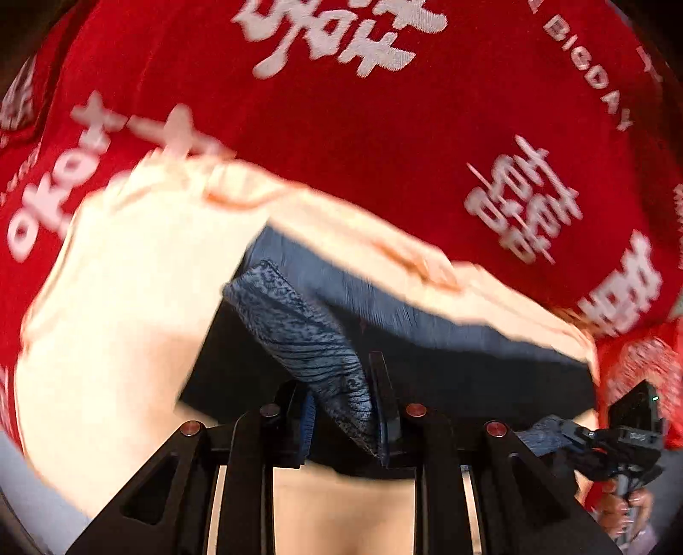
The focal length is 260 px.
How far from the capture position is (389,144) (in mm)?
238

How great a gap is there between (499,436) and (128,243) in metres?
0.30

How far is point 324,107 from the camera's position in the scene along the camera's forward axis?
0.697 feet

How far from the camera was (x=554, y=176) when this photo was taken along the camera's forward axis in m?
0.22

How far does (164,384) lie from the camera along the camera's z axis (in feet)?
0.56

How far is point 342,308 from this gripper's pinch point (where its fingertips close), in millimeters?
129

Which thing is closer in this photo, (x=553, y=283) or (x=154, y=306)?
(x=154, y=306)

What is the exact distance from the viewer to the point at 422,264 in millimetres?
317

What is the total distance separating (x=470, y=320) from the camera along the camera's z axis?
331mm

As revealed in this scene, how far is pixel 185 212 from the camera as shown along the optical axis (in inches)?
9.03

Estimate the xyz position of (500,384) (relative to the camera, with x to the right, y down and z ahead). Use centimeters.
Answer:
(21.6, 12.7, 29.6)

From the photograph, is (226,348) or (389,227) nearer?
(226,348)

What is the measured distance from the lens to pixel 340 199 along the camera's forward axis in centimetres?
29.5

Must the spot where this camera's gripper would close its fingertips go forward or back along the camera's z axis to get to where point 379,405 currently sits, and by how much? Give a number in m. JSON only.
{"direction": "back", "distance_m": 0.050}

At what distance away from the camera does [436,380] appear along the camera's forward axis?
0.27m

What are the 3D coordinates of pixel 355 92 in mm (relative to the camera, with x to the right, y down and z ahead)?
(13, -188, 197)

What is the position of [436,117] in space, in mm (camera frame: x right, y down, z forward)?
(93, -170, 205)

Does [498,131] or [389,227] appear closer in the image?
[498,131]

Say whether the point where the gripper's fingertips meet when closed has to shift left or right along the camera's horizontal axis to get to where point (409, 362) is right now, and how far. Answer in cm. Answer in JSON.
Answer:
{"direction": "right", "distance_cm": 7.2}

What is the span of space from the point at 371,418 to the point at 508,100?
29.6 cm

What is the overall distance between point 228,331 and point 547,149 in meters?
0.38

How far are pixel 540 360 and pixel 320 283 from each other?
394mm

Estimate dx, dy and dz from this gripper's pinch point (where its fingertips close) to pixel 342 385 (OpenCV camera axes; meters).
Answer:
(0.001, 0.002, -0.033)

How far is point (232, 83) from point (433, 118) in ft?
0.69

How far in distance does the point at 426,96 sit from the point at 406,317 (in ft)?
0.77
